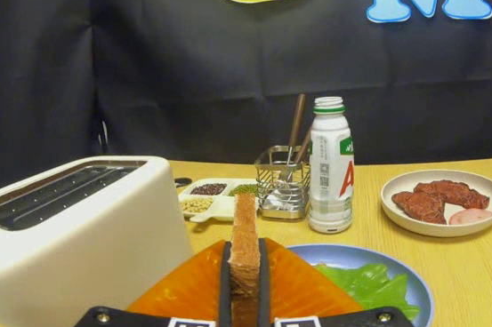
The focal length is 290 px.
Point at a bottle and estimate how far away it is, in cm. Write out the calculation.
Pixel: (334, 160)
Opposite edges: (309, 164), (353, 165)
Size in the image = sqrt((353 - 309)**2 + (165 - 164)**2) = 44 px
Actual size ~ 5.5 cm
Depth = focal length * actual size / size in the image = 290 * 5.5 / 44 = 36.2 cm
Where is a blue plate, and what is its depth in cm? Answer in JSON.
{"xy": [342, 256], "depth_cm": 27.6}
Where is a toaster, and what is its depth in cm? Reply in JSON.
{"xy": [57, 247], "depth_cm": 11.4}
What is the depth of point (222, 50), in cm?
71.5
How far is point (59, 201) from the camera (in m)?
0.164
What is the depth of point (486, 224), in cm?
25.7
